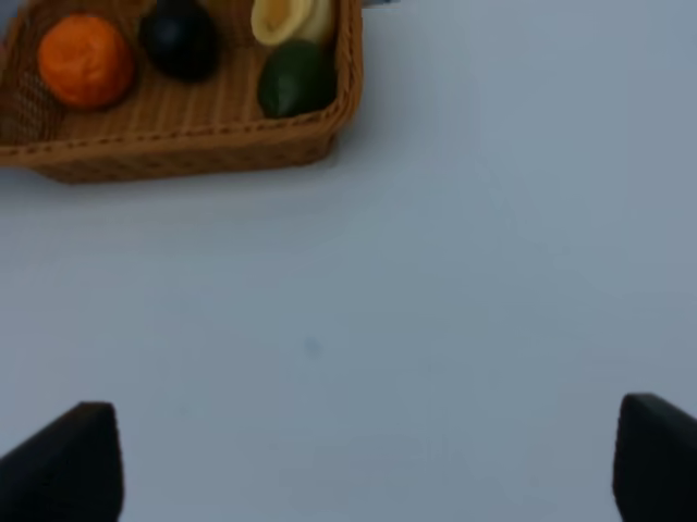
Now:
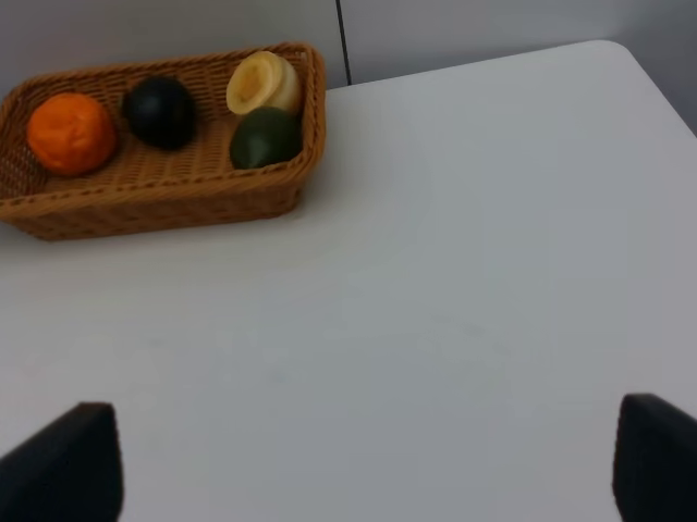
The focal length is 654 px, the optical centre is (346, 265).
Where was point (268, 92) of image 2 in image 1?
[298, 20]
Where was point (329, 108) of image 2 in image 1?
[366, 33]
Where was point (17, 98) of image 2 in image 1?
[25, 20]
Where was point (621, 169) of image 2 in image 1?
[692, 118]
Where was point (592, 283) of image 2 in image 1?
[653, 255]
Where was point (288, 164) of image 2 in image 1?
[321, 114]
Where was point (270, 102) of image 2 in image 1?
[300, 33]
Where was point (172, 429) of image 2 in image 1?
[203, 400]
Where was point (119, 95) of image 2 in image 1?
[135, 17]
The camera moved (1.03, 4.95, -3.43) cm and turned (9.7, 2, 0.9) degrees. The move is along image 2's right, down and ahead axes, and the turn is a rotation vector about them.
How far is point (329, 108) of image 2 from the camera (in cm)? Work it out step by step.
Same point in image 1: (366, 33)
Lens distortion: small
With the camera's turn undone = (366, 33) rotated by (-9.7, -2, -0.9) degrees = (340, 152)
Disparity in y = 152 − 108 = 44 px
Pixels from centre = 152 − 265 = -113 px
Depth = (focal length × move down − pixels from centre × move ahead) ÷ disparity = (654 × 4.95 − (-113) × (-3.43)) ÷ 44 = (3237.3 − 387.59) ÷ 44 = 2849.71 ÷ 44 = 64.8 cm
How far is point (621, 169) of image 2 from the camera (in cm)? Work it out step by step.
Same point in image 1: (692, 118)
Lens distortion: small
With the camera's turn undone = (692, 118) rotated by (-9.7, -2, -0.9) degrees = (654, 228)
Disparity in y = 228 − 169 = 59 px
Pixels from centre = 228 − 265 = -37 px
Depth = (focal length × move down − pixels from centre × move ahead) ÷ disparity = (654 × 4.95 − (-37) × (-3.43)) ÷ 59 = (3237.3 − 126.91) ÷ 59 = 3110.39 ÷ 59 = 52.7 cm
